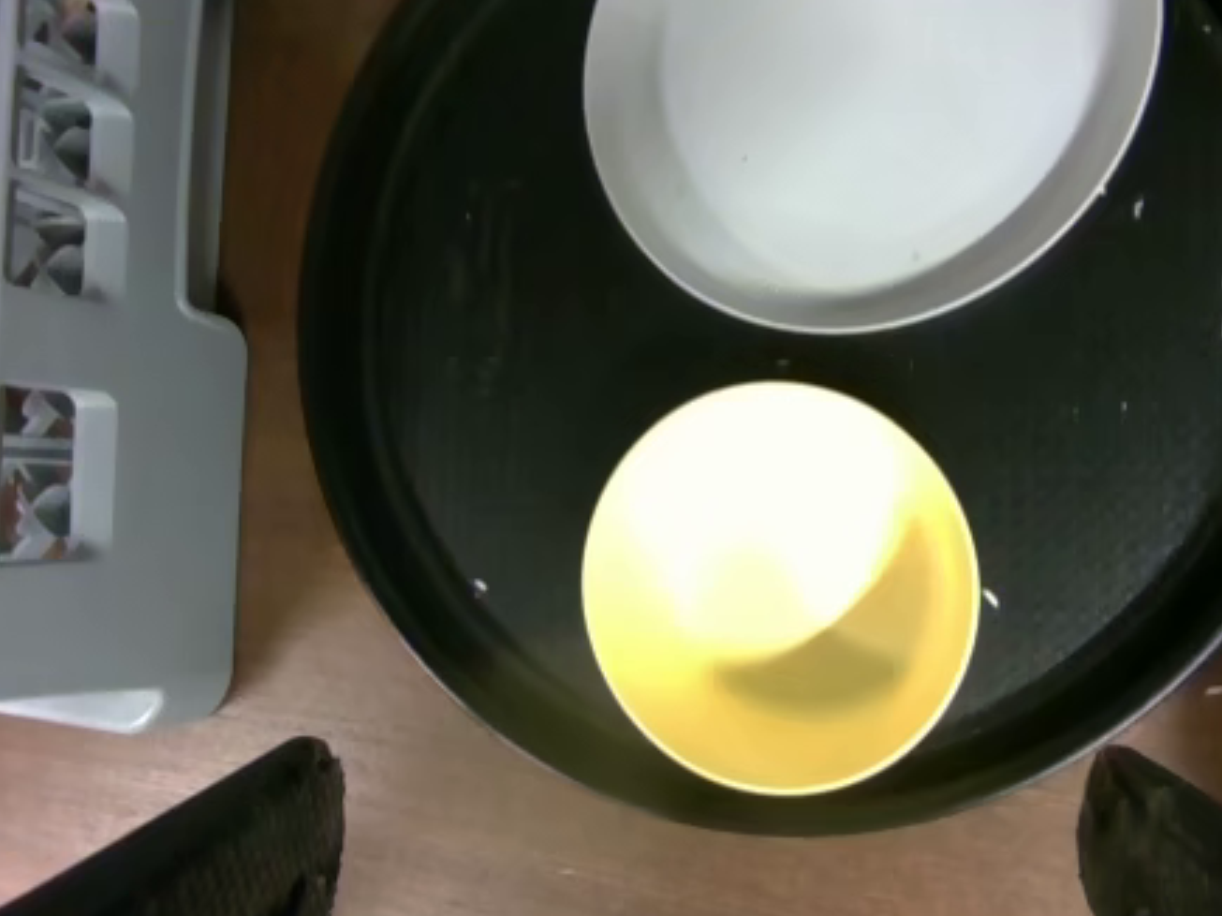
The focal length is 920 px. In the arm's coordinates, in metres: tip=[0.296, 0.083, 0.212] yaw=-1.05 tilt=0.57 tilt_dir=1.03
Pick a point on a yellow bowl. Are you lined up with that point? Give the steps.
Yellow bowl: pixel (779, 557)
Spot straight below the gripper: (901, 607)
Error right in the picture ≈ -0.041 m
Error up in the picture ≈ 0.015 m
Picture right, in the arm's axes = (cos(yaw), sin(yaw)) = (cos(-1.05), sin(-1.05)) = (0.498, -0.867)
Picture up, in the arm's axes = (-sin(yaw), cos(yaw)) = (0.867, 0.498)
Move = error right × picture right + error up × picture up = -0.041 × (0.498, -0.867) + 0.015 × (0.867, 0.498) = (-0.007, 0.043) m
Goal = tip + move = (0.296, 0.083) + (-0.007, 0.043) = (0.289, 0.126) m
Length of the move = √((-0.007)² + 0.043²) = 0.044 m
Lined up (within 0.02 m)? 0.044 ≥ 0.02, so no
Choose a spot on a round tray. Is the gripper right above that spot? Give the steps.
Round tray: pixel (1127, 431)
Spot straight below the gripper: (901, 607)
Error right in the picture ≈ 0.068 m
Error up in the picture ≈ 0.056 m
Picture right, in the arm's axes = (cos(yaw), sin(yaw)) = (cos(-1.05), sin(-1.05)) = (0.498, -0.867)
Picture up, in the arm's axes = (-sin(yaw), cos(yaw)) = (0.867, 0.498)
Move = error right × picture right + error up × picture up = 0.068 × (0.498, -0.867) + 0.056 × (0.867, 0.498) = (0.082, -0.031) m
Goal = tip + move = (0.296, 0.083) + (0.082, -0.031) = (0.378, 0.052) m
Length of the move = √(0.082² + (-0.031)²) = 0.088 m
Lined up (within 0.02 m)? 0.088 ≥ 0.02, so no
